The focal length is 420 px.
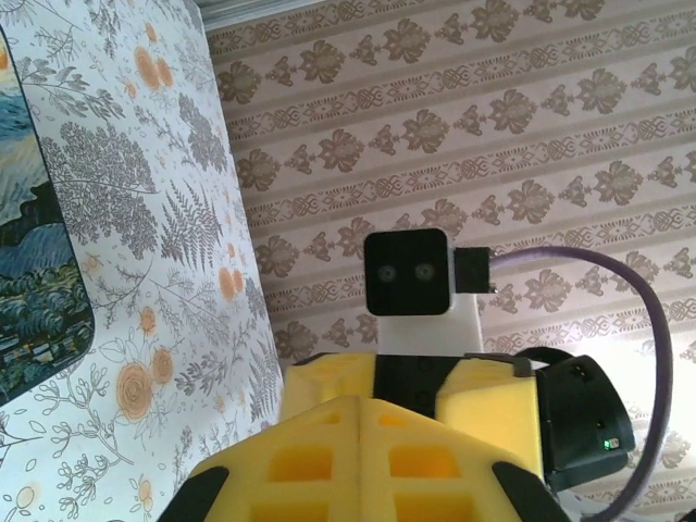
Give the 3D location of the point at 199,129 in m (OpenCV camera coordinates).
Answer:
(-0.187, -0.161, 0.517)

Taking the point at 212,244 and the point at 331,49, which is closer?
the point at 212,244

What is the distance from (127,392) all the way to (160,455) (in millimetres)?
58

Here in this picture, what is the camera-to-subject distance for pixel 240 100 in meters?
0.67

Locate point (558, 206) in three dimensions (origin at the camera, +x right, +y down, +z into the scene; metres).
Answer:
(0.320, -0.086, 0.652)

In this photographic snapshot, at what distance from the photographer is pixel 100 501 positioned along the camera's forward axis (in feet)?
0.79

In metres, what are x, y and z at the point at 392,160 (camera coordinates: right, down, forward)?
(0.063, -0.158, 0.663)

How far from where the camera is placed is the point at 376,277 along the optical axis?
0.20 metres

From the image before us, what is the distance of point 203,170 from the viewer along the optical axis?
50.6cm

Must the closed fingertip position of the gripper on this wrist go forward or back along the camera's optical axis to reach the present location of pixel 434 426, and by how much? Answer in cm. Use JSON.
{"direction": "back", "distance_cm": 1.8}

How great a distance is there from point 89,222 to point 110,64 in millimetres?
153

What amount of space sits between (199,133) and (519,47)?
489mm

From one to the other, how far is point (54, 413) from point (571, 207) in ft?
2.22

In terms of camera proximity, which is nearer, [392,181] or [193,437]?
[193,437]

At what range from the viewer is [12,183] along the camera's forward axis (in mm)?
136

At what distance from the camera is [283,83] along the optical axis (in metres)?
0.67

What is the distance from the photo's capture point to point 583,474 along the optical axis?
9.20 inches

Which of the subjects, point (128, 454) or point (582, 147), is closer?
point (128, 454)

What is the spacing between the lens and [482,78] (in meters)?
0.65

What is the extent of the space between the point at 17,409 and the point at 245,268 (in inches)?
15.05

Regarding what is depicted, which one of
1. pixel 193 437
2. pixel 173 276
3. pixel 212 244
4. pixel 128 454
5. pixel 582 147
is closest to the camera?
pixel 128 454

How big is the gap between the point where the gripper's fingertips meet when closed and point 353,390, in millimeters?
55

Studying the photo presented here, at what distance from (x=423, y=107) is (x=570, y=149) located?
23.4 centimetres

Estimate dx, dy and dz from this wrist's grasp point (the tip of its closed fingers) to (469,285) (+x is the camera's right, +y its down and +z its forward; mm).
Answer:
(53, -23, 102)

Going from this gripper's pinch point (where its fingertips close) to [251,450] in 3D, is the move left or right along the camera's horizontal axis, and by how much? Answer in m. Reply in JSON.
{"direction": "left", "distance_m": 0.018}

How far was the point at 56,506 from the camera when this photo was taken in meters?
0.21

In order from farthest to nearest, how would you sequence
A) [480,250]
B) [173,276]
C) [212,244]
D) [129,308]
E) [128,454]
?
[212,244] > [173,276] > [129,308] > [128,454] > [480,250]
